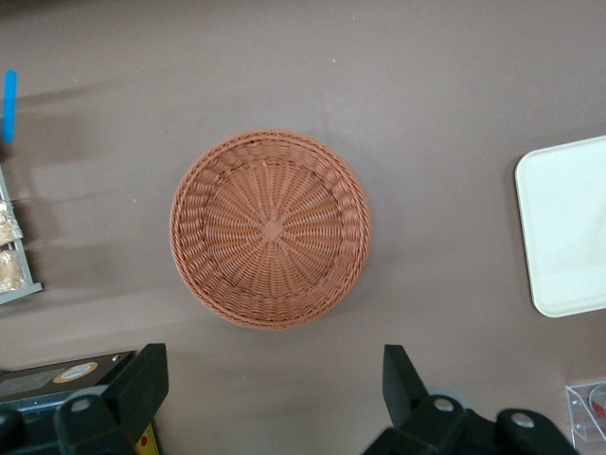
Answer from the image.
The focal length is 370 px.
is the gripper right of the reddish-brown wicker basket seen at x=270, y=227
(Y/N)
Y
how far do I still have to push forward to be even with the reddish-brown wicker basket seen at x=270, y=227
41.7 cm
